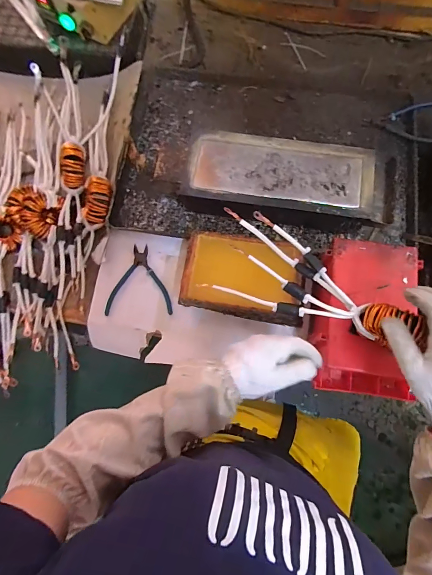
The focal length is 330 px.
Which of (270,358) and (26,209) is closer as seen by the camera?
(270,358)

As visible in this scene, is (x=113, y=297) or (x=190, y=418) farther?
(x=113, y=297)

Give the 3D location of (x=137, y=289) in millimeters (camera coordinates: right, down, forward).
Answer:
(-145, 3, 631)

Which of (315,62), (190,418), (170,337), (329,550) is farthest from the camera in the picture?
(315,62)

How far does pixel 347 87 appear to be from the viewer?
705 millimetres

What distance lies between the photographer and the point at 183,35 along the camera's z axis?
30.63 inches

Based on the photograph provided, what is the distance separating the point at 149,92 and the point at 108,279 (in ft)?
1.419

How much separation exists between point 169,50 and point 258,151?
40.2cm

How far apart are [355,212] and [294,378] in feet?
1.056

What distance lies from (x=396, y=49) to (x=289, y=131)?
36.0cm

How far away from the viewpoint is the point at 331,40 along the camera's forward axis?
74.2 cm

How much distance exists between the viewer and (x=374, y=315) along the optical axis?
40.5 centimetres

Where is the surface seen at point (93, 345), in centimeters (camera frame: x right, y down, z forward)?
(-23.0, 11.0, 64.7)

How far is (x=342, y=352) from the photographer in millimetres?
491

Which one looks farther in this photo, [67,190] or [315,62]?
[315,62]

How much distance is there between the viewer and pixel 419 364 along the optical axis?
1.130 feet

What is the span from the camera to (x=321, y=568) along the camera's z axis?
0.664 feet

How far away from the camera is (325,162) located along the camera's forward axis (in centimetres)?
57.7

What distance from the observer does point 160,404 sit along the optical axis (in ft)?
1.240

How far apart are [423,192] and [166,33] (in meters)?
0.707

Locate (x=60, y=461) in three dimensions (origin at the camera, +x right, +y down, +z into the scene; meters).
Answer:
(-0.150, 0.170, 0.337)

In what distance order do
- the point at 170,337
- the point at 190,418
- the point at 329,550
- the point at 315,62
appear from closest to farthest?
the point at 329,550 < the point at 190,418 < the point at 170,337 < the point at 315,62

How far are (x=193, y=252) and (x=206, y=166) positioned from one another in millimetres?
163
